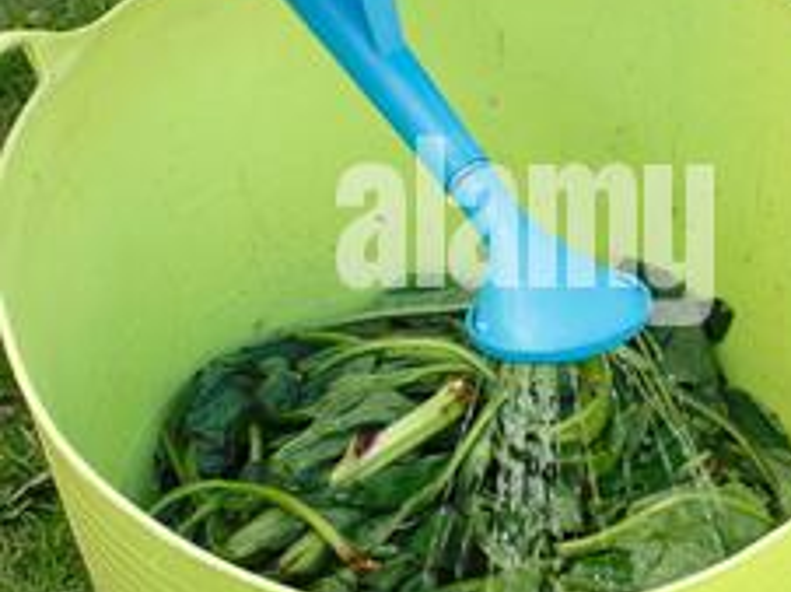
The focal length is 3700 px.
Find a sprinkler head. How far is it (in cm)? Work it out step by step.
Location: (544, 285)
Endpoints: (453, 187), (607, 352)
Size in the image = sqrt((607 - 453)^2 + (352 - 187)^2) = 226 px
Actual size: about 10.3 cm
Depth = focal length * actual size / size in the image = 3700 * 10.3 / 226 = 168.6 cm
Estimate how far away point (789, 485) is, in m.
1.93
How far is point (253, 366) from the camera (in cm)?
201.6
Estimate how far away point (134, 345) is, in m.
1.96
